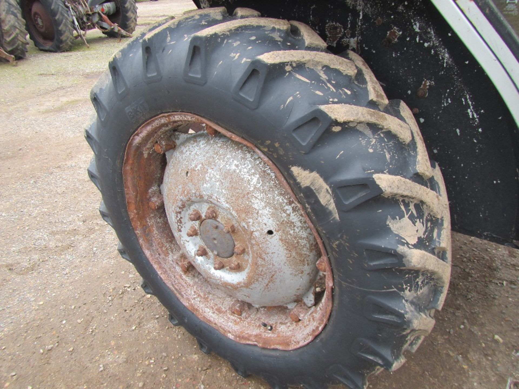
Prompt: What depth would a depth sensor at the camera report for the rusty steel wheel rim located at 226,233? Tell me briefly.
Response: Around 1.52 m.

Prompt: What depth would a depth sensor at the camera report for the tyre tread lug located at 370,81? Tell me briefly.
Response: Around 1.28 m.

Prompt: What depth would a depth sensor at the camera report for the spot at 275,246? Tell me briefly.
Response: Around 1.45 m.

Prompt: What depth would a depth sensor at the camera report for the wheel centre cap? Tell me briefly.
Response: Around 1.55 m.

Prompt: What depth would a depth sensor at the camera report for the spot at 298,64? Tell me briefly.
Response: Around 1.24 m.

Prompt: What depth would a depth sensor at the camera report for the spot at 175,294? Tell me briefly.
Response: Around 1.76 m.

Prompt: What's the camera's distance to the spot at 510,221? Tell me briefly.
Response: Somewhere near 1.42 m.

